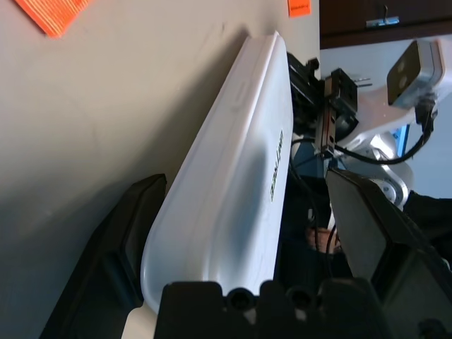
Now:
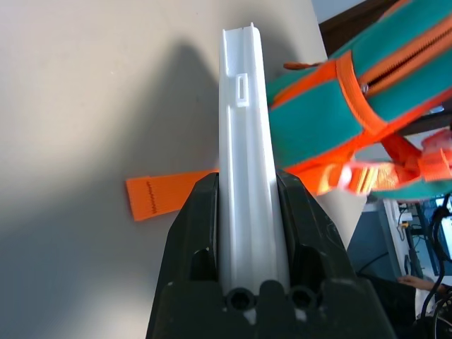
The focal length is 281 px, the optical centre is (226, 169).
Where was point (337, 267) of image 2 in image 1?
on the gripper
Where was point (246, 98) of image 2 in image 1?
moved
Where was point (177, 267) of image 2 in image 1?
on the gripper
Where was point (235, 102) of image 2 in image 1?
moved
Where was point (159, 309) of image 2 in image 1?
on the gripper
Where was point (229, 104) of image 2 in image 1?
moved
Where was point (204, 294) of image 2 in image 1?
on the gripper
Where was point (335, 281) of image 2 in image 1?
on the gripper
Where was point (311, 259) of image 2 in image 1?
on the gripper
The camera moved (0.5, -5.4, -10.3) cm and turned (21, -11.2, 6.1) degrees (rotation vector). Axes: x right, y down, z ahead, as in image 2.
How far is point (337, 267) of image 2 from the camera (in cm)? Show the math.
Same point in image 1: it moves with the camera, so can't triangulate
Depth ≈ 7.0 cm
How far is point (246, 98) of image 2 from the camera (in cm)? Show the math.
Same point in image 1: it moved, so can't triangulate
Depth ≈ 13.0 cm
